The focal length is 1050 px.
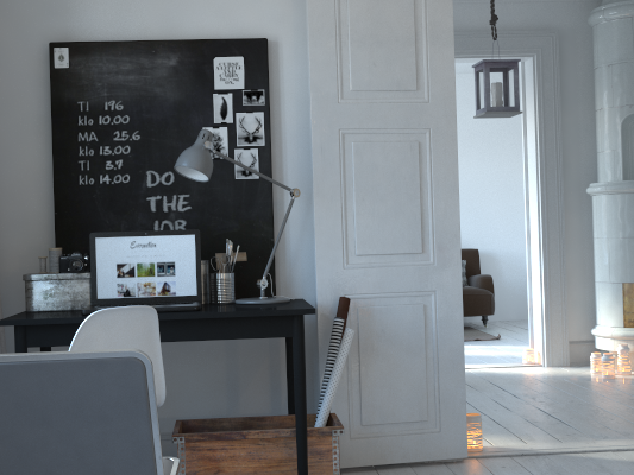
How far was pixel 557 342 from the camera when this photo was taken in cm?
785

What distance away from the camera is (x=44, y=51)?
461cm

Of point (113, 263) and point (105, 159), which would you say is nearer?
point (113, 263)

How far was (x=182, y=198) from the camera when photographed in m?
4.60

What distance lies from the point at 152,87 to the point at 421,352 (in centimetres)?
165

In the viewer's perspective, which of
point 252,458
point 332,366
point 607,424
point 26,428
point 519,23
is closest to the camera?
point 26,428

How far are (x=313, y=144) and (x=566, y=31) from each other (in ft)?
13.3

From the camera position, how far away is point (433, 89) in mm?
4664

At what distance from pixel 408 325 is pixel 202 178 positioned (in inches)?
44.6

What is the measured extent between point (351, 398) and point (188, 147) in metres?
1.30

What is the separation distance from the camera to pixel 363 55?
181 inches

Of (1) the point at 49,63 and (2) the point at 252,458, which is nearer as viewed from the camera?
(2) the point at 252,458

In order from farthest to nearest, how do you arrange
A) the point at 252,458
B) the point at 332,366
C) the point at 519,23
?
the point at 519,23, the point at 332,366, the point at 252,458

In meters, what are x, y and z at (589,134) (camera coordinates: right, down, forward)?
(2.04, -0.77, 7.93)

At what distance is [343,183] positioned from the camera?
4567 millimetres

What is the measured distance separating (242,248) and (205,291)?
0.29m

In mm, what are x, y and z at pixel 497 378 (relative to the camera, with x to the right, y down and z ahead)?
(1251, 976, 7326)

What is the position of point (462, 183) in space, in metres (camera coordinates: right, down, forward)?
(1.63, -0.61, 11.89)

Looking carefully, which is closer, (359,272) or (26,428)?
(26,428)

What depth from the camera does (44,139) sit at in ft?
15.1

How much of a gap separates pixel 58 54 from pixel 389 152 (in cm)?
150

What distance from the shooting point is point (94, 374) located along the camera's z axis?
2265 mm

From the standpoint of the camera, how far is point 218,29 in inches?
184
